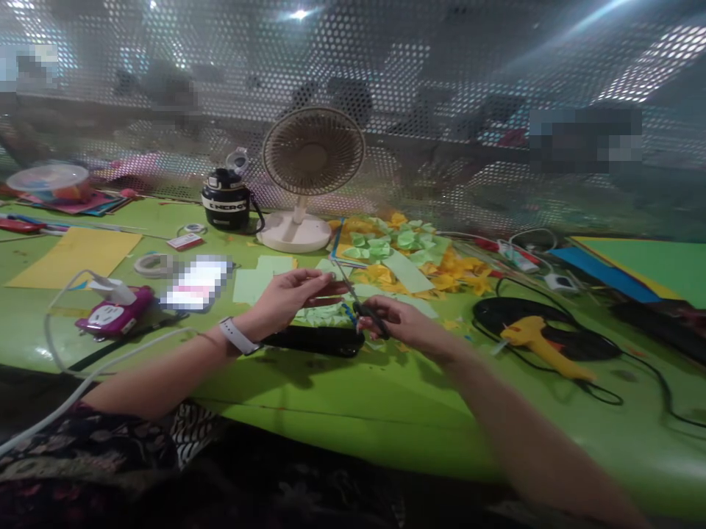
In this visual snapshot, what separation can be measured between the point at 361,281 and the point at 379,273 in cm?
4.1

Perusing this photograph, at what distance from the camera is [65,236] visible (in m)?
0.34

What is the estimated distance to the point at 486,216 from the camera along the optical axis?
3.048 ft

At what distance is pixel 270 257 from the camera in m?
0.48

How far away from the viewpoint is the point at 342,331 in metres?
0.39

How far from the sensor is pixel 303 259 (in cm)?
51.1

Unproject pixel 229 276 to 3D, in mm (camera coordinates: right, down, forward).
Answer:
(-241, 32, 409)

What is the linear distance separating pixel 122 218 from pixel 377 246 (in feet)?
2.15

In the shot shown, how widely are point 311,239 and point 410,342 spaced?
364 mm

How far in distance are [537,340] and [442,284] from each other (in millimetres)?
173

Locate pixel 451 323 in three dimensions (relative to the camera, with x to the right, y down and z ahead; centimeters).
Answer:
(16.7, 14.0, 47.8)

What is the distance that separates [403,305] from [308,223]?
384 millimetres

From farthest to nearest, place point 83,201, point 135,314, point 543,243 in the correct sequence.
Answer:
1. point 543,243
2. point 83,201
3. point 135,314

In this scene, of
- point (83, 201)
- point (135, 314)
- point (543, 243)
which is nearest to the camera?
point (135, 314)

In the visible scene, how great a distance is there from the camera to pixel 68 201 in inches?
16.85

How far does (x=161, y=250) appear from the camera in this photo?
1.330 feet

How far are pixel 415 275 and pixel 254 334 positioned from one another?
0.39 metres

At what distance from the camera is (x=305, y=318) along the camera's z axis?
14.88 inches

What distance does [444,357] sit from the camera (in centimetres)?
28.8

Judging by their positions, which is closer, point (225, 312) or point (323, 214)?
point (225, 312)

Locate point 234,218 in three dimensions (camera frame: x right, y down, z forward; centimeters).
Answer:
(-27.8, -14.8, 49.8)

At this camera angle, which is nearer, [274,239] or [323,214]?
[274,239]
